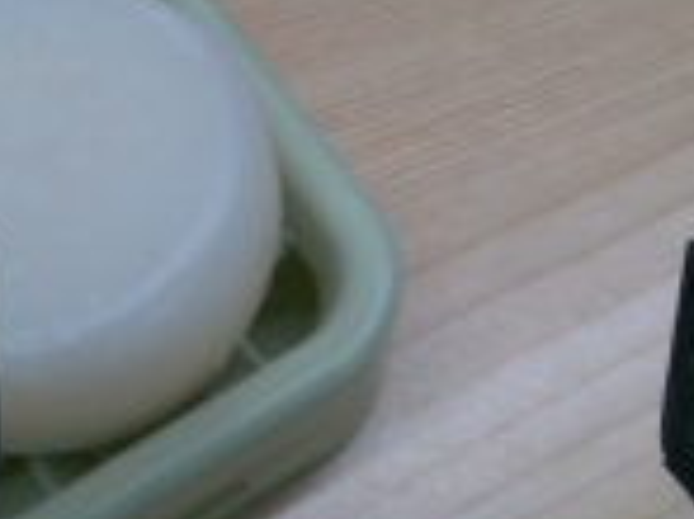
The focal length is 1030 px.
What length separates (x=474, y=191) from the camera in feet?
0.629

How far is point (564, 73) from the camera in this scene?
206 millimetres

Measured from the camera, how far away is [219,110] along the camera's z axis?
0.445 ft

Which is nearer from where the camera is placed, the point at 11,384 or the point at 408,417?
the point at 11,384

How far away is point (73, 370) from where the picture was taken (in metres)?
0.123

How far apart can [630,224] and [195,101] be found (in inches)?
3.61

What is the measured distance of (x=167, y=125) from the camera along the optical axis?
0.437ft

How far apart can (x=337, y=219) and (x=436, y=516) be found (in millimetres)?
52

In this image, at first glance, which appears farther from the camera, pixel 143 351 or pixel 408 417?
pixel 408 417

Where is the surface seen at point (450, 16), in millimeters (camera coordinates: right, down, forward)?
(20, -49, 210)

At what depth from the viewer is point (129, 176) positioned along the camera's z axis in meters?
0.130

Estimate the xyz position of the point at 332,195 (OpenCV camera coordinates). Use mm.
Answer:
(-2, -9, 147)

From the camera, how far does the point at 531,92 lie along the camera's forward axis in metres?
0.203

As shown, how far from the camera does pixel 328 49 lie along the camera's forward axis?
203 mm

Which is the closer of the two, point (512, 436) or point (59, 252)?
point (59, 252)

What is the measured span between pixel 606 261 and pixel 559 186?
1.7 centimetres

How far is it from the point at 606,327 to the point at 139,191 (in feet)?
0.297

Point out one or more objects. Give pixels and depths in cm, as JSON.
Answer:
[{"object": "round white soap bar", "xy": [30, 205], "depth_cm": 12.7}]
